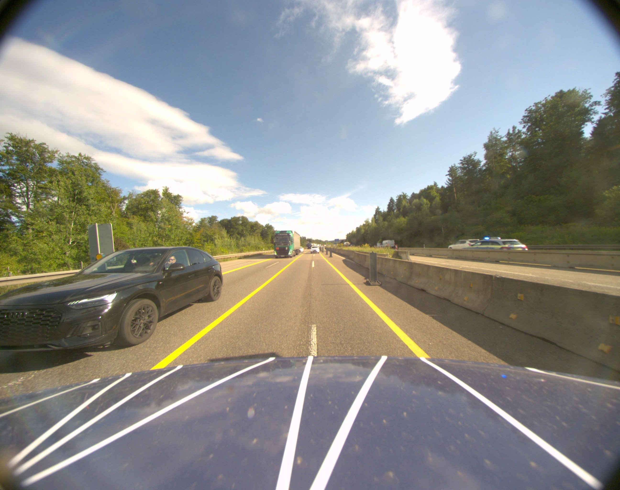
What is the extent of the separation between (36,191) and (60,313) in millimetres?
65730

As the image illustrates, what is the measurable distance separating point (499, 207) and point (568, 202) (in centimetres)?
896

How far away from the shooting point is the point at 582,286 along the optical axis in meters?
6.80

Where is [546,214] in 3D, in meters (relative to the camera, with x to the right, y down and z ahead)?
(37.83, -5.29, 34.98)

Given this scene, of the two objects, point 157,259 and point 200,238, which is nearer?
point 157,259

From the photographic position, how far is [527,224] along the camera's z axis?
37465 mm

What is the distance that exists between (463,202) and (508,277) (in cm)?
8168

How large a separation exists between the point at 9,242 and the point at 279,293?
32.1m

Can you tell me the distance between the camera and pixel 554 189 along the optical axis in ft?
151

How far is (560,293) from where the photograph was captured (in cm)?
601

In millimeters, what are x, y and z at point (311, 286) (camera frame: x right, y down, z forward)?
(-2, 1603, 9036)

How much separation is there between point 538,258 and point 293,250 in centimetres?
2346

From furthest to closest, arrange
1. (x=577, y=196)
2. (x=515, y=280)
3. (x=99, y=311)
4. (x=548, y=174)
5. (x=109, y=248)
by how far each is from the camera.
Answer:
(x=548, y=174), (x=577, y=196), (x=109, y=248), (x=515, y=280), (x=99, y=311)

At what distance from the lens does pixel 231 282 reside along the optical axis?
10639 mm

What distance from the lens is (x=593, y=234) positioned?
24137 millimetres

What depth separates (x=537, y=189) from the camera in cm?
4825

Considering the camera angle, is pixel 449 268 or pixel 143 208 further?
pixel 143 208

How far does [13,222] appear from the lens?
4299cm

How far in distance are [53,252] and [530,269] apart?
35472 mm

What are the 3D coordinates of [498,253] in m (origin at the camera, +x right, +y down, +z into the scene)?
(11.97, 0.41, 13.89)

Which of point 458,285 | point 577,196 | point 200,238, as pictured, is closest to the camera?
point 458,285

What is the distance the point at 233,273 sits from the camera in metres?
14.2

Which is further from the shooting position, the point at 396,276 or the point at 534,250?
the point at 534,250
